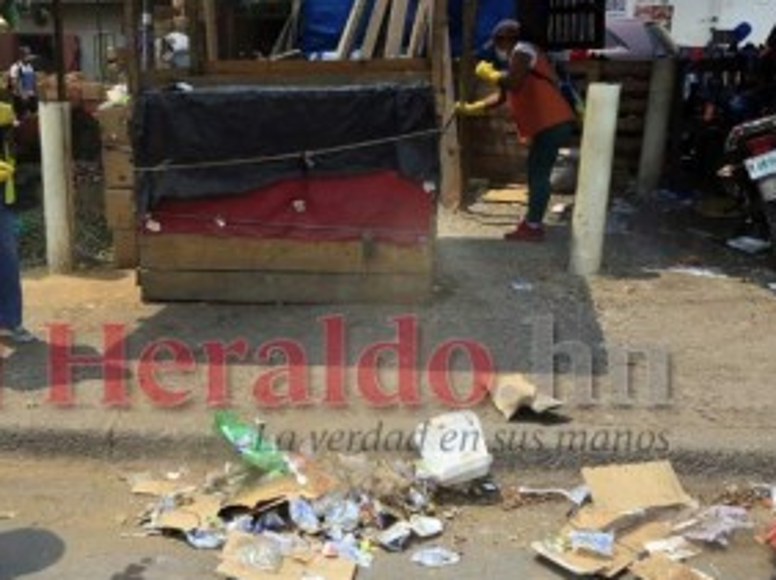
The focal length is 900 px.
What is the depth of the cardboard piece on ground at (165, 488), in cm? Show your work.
Edge pixels: (130, 486), (194, 486)
Actual span ≈ 26.3 cm
Apparent span = 194 - 130 = 64 px
Depth = focal length · actual span / apparent span = 900 · 26.3 / 64 = 369.8 cm
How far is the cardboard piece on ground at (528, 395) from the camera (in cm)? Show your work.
Edge pixels: (492, 404), (561, 402)
Actual span ≈ 30.6 cm
Apparent span = √((561 - 492)² + (404 - 402)²) = 69 px
Depth = focal length · actual span / apparent span = 900 · 30.6 / 69 = 399.1 cm
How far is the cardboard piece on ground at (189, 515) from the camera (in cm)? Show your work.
Edge pixels: (149, 518), (220, 509)
Actual span ≈ 27.1 cm
Apparent span = √((220 - 149)² + (518 - 509)²) = 72 px
Depth = focal length · actual span / apparent span = 900 · 27.1 / 72 = 338.8 cm
